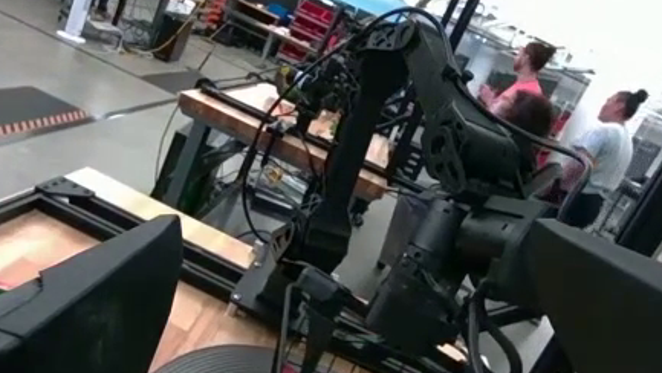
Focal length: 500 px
How far away from the viewer does the surface at [245, 286] sit in m?
0.700 meters
Checking: how far is the surface at [52, 185] from my camera right now in m?
0.720 meters
By how much does the camera's distance to the surface at [256, 11] exceed its distance to the surface at [164, 236] in m?
5.347 meters
What's the depth to the surface at [207, 263] in m?
0.728 meters
Pick the nearer of the surface at [46, 89] and the surface at [334, 337].
The surface at [334, 337]
What is the direct line distance between the surface at [52, 185] and the surface at [207, 263] in m?
0.256 meters
How far off is the surface at [334, 337] from the surface at [256, 11] in m?
5.298 meters
